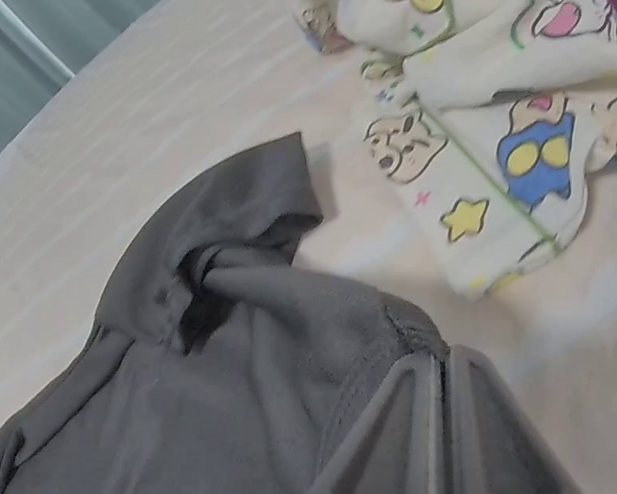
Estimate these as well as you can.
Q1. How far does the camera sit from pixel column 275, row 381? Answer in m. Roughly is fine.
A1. Roughly 0.17 m from the viewpoint.

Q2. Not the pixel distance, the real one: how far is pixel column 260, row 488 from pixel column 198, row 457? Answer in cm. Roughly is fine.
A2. roughly 4 cm

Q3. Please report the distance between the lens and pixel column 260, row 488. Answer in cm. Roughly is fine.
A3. It's roughly 16 cm from the lens.

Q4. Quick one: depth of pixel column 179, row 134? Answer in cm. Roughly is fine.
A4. I'd say 39 cm.

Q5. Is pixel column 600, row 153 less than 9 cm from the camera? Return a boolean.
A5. false

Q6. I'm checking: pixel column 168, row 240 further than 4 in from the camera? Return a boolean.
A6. true

